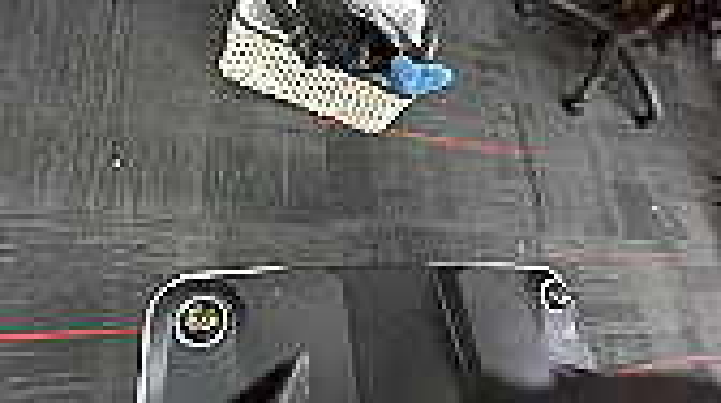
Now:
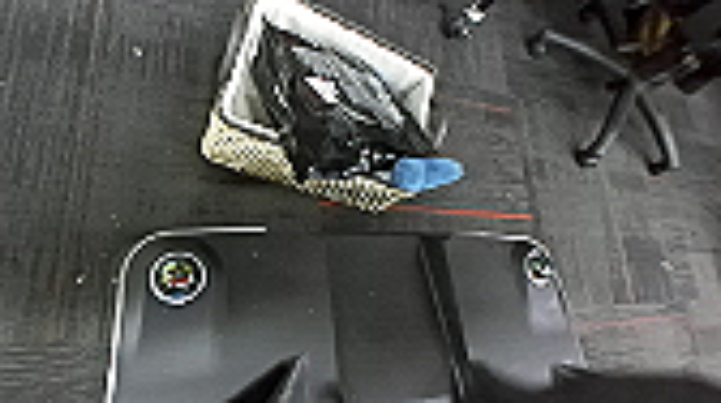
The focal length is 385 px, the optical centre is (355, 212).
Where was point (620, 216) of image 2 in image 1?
[608, 160]
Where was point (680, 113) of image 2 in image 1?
[666, 77]
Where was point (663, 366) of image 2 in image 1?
[653, 296]
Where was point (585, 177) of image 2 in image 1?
[573, 124]
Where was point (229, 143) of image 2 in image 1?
[246, 51]
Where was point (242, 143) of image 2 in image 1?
[256, 48]
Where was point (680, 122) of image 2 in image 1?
[665, 84]
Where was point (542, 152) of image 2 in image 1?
[531, 97]
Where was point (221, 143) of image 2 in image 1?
[238, 52]
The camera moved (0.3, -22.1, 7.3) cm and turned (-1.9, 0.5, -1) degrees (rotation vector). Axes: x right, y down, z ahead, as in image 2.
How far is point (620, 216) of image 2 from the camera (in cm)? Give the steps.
In image 1: (608, 160)
Lens distortion: small
With the camera's turn undone = (608, 160) rotated by (1.9, -0.5, 1) degrees = (605, 152)
Parallax in y = 152 - 216 = -64 px
Pixels from centre = 152 - 212 = -60 px
Depth = (focal length * move down - pixels from centre * move ahead) / parallax = (385 * (-22.1) - (-60) * 7.3) / (-64) = (-8508.5 - (-438)) / (-64) = -8070.5 / (-64) = 126.1 cm
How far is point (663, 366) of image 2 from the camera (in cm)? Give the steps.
In image 1: (653, 296)
Lens distortion: small
With the camera's turn undone = (653, 296) rotated by (1.9, -0.5, 1) degrees = (644, 287)
Parallax in y = 287 - 366 = -79 px
Pixels from centre = 287 - 212 = 75 px
Depth = (focal length * move down - pixels from centre * move ahead) / parallax = (385 * (-22.1) - 75 * 7.3) / (-79) = (-8508.5 - 547.5) / (-79) = -9056 / (-79) = 114.6 cm
